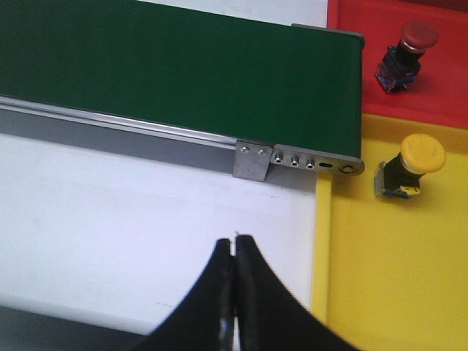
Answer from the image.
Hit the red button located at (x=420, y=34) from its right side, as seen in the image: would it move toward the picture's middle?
yes
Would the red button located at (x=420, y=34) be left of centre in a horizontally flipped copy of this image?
yes
